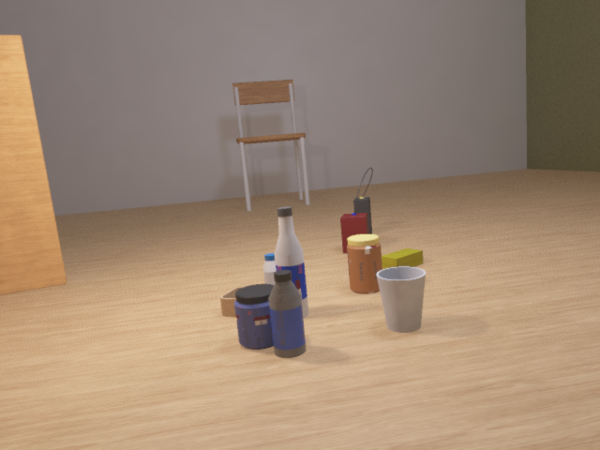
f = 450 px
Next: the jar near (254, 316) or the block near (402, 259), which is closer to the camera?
jar
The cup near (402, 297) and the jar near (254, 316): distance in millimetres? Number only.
263
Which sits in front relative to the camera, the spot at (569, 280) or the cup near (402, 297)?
cup near (402, 297)
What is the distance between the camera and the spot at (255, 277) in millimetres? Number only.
1285
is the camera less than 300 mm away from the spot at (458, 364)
No.
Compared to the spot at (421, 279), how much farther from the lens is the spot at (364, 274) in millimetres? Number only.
239
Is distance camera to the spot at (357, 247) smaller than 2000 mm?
Yes.
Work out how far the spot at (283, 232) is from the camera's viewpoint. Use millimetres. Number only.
910
